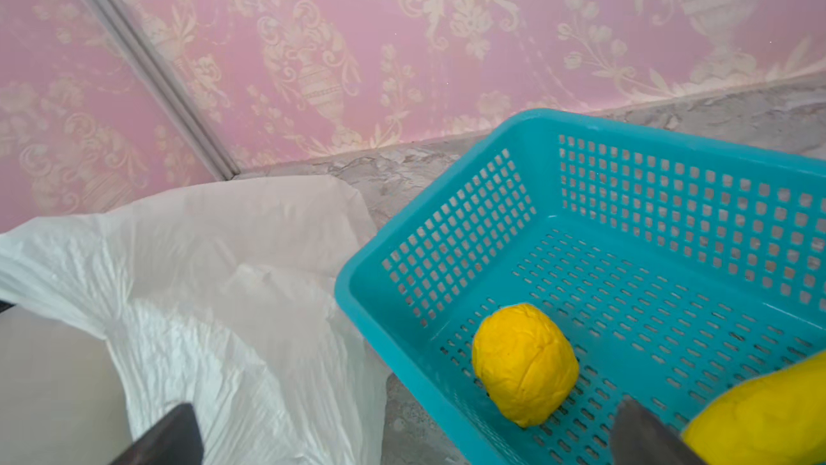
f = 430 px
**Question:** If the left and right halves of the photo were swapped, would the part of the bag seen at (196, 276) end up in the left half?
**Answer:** no

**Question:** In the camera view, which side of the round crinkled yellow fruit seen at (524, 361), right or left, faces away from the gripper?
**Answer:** right

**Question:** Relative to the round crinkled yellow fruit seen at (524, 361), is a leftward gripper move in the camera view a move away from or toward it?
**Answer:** away from

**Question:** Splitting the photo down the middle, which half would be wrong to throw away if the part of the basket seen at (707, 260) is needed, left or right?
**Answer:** right

